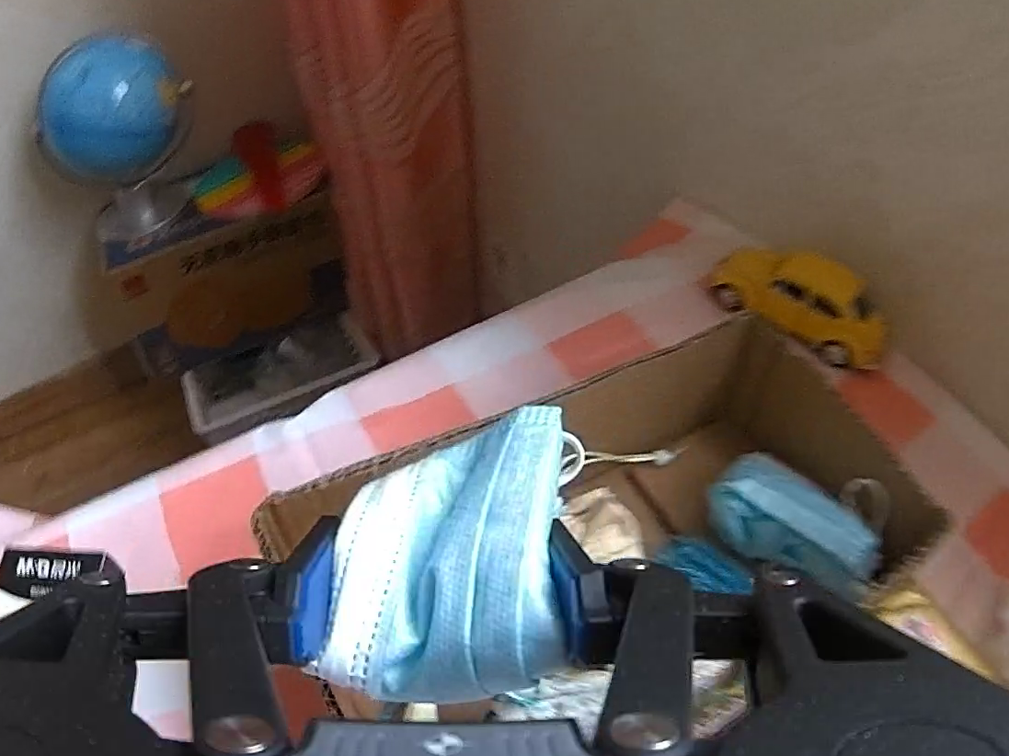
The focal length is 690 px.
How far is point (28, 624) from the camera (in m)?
0.076
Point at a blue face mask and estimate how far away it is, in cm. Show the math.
Location: (441, 572)
Endpoints: (334, 557), (548, 553)
Size in pixels = sqrt((548 - 334)^2 + (557 - 553)^2) = 214 px
Real size: about 4.1 cm
Distance = focal length * real size / size in pixels = 690 * 4.1 / 214 = 13.2 cm
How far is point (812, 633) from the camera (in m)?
0.079
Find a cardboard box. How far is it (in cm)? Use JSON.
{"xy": [207, 290], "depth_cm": 90.3}
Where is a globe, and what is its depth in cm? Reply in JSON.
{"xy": [109, 123], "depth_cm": 74.2}
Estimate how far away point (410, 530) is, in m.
0.136
